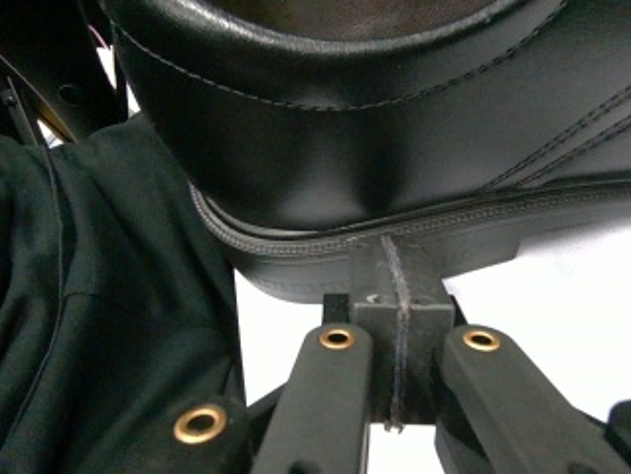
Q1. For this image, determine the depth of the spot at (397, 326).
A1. 80mm

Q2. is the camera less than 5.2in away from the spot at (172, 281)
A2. nope

